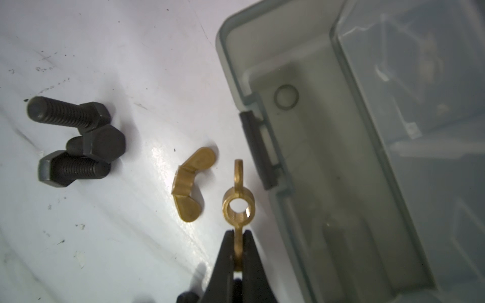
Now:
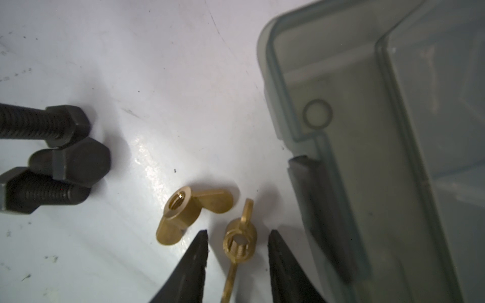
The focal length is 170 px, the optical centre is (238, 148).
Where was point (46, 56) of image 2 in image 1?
[80, 67]
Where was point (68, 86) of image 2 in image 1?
[95, 89]
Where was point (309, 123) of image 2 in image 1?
[279, 104]
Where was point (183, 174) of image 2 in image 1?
[181, 152]
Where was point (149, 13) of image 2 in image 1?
[154, 28]
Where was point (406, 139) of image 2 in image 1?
[362, 111]
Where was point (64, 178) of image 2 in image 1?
[90, 153]
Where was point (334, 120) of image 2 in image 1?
[301, 100]
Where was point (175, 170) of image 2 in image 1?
[174, 150]
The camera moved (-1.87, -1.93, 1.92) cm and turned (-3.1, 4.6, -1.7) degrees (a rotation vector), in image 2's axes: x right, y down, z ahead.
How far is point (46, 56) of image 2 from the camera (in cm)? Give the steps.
In image 1: (80, 67)
Lens distortion: small, but non-square pixels can throw off triangulation
Depth by eye ≈ 10.9 cm
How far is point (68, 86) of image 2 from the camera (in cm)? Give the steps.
In image 1: (95, 89)
Lens distortion: small
With the camera's turn undone = (95, 89) rotated by (3.1, -4.6, 1.7) degrees = (68, 69)
Disparity in y = 69 - 86 = -17 px
Pixels from centre = 69 - 148 = -79 px
Depth = (focal length * move down - pixels from centre * move ahead) / disparity = (170 * (-1.93) - (-79) * 1.92) / (-17) = (-328.1 - (-151.68)) / (-17) = -176.42 / (-17) = 10.4 cm
